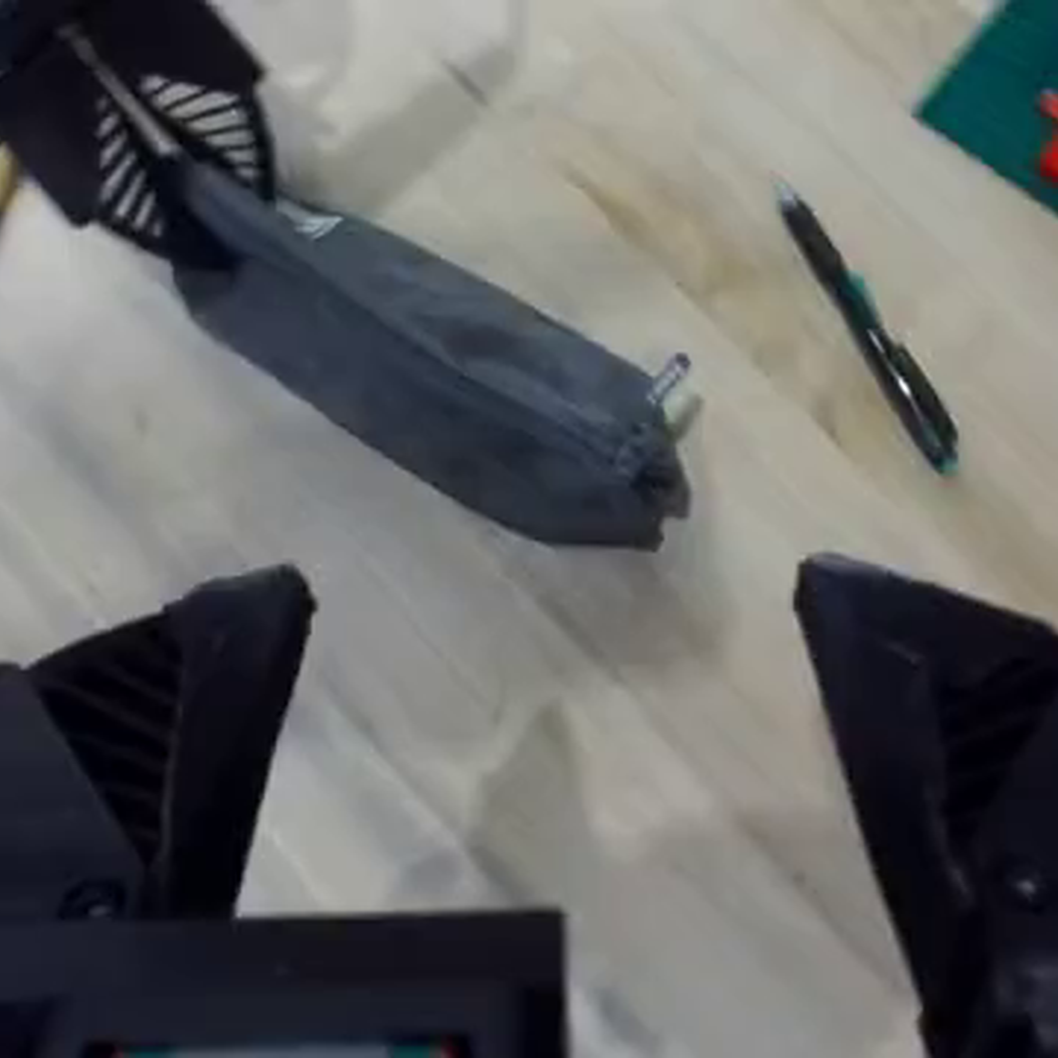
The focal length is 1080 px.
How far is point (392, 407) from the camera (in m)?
0.401
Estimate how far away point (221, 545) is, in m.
0.458
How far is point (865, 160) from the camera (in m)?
0.470
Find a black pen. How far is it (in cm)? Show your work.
Position in the image: (891, 362)
Opposite edges: (780, 186), (955, 465)
Apparent span = √((955 - 780)² + (465 - 186)²) = 329 px
Actual span ≈ 14.1 cm
Depth = focal length · actual span / apparent span = 1080 · 14.1 / 329 = 46.3 cm
